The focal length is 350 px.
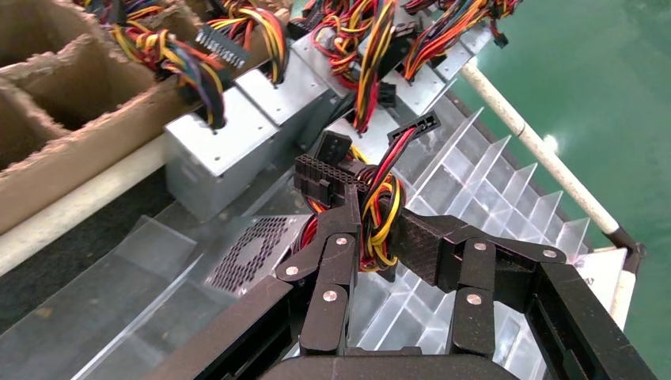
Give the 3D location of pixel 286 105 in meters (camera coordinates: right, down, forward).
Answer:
(-0.054, -0.092, 0.359)

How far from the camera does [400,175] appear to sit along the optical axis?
0.57 metres

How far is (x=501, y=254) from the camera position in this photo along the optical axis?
4.60 inches

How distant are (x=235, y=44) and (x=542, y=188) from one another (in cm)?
62.3

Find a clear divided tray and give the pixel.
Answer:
(483, 178)

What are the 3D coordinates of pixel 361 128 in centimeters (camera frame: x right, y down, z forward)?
(2.5, -7.1, 37.6)

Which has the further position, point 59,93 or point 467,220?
point 467,220

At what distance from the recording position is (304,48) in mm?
391

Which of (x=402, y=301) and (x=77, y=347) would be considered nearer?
(x=77, y=347)

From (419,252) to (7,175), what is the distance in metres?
0.31

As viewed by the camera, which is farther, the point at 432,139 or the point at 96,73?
the point at 432,139

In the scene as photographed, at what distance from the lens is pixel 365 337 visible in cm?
46.7

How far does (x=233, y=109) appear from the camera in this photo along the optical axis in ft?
1.10

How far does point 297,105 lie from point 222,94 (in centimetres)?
7.8

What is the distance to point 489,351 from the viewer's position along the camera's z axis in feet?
0.24

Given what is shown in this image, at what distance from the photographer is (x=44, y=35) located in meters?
0.39

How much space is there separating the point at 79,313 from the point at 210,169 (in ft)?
0.72

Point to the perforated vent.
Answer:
(250, 256)

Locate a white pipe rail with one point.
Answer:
(538,146)

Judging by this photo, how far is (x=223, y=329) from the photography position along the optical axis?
82 mm
